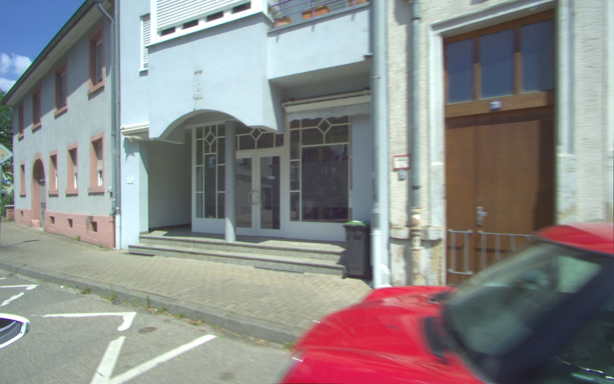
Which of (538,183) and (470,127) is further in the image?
(470,127)

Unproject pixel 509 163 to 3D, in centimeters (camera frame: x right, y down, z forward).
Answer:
(268, -45, 416)

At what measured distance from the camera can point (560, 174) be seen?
3.82 meters

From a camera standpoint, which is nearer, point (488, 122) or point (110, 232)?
point (488, 122)

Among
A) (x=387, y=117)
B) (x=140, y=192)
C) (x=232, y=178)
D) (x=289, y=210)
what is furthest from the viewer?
(x=140, y=192)

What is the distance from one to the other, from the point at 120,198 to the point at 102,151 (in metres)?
2.56

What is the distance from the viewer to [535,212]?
403cm

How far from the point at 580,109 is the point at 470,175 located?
134 cm

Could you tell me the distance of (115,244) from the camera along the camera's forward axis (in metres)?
8.52

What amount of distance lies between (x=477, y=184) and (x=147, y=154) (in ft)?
25.5

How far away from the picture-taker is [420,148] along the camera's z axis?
4.49 metres

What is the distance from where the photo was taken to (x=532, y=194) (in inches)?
159

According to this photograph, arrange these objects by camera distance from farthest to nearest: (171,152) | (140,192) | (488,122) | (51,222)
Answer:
(51,222) > (171,152) > (140,192) > (488,122)

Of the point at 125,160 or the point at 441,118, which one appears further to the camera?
the point at 125,160

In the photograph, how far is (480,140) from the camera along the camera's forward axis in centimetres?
436

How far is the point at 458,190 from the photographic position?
4.48m

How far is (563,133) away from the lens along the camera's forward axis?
147 inches

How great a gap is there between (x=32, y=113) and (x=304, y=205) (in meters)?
16.5

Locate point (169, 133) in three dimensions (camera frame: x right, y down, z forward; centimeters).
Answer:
(-296, -133, 673)

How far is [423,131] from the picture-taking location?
4.57m

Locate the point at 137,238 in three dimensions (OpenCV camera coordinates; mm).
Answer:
(-4420, 1012, 8190)

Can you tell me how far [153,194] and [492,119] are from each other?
864 cm

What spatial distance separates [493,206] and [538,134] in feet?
3.36
